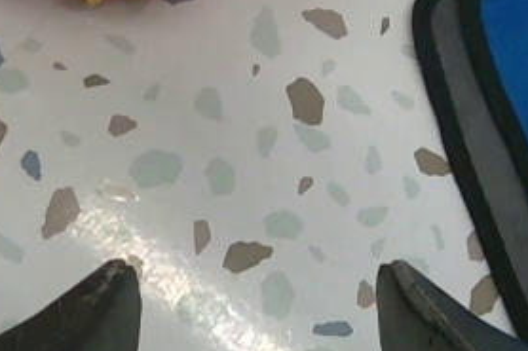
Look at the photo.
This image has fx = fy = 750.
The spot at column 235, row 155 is 0.0 centimeters above the table.
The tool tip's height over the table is 14.7 centimeters.
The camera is 29.3 centimeters above the table.
